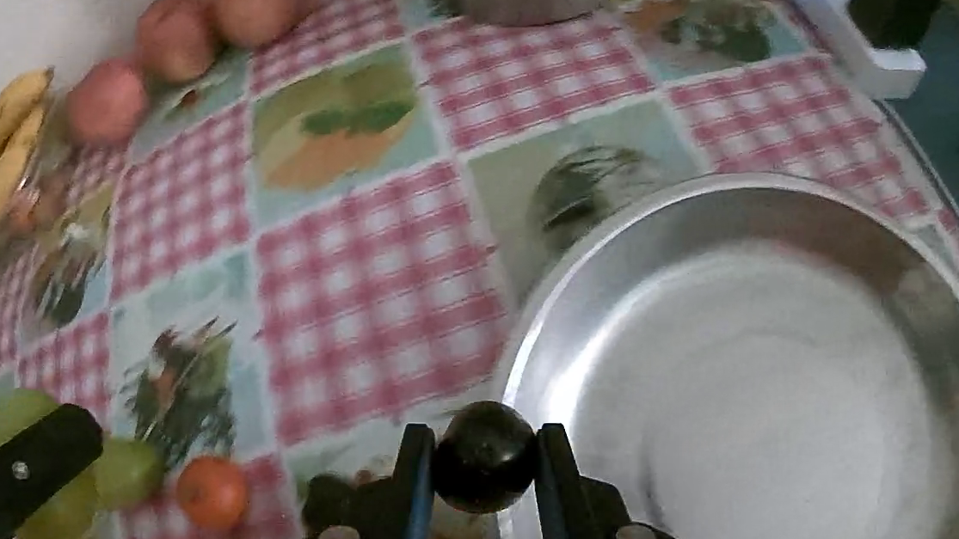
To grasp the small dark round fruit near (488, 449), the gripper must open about 2.2 cm.
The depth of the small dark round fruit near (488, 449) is 11.0 cm.
